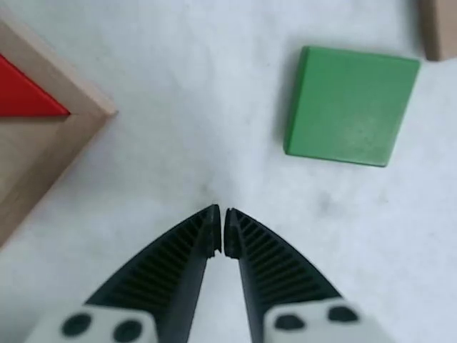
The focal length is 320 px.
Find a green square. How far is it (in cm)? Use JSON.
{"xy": [351, 96], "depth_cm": 10.1}
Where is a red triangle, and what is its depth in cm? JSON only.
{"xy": [23, 99], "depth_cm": 10.8}
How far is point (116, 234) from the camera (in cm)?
13.1
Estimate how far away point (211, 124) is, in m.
0.114
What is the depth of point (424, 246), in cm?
13.4
